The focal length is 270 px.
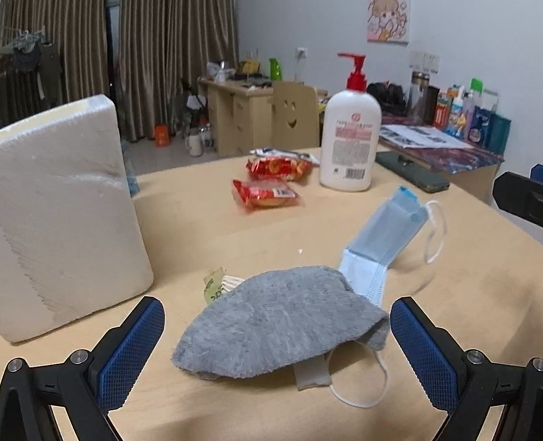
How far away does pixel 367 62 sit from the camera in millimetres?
1234

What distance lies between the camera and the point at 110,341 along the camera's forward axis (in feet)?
0.235

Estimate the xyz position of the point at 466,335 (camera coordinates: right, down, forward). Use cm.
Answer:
(16.6, 9.8, 17.2)

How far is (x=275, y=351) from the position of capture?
125 millimetres

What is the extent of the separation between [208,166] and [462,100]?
958mm

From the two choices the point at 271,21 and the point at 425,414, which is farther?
the point at 271,21

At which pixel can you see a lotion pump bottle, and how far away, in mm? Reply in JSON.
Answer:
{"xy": [350, 138], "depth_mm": 337}

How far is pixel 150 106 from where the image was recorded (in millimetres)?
2845

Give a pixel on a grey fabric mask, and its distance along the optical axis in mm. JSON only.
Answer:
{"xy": [279, 329], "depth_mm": 135}

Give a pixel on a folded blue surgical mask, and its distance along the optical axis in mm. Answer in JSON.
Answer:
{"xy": [385, 239], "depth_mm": 224}

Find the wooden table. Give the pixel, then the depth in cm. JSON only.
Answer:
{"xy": [472, 301], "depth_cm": 20.1}

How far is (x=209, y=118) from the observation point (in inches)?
103.56

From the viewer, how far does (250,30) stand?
8.056 feet

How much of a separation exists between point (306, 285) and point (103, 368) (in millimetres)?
118

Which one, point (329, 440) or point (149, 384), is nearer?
point (329, 440)

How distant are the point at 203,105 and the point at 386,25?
6.698 feet

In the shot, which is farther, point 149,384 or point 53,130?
point 149,384

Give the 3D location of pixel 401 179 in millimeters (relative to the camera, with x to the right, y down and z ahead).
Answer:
(228, -72, 433)

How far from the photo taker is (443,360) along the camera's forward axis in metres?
0.061

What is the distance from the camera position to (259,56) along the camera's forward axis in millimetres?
2426

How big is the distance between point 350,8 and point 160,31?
239.7cm

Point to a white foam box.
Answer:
(38,217)
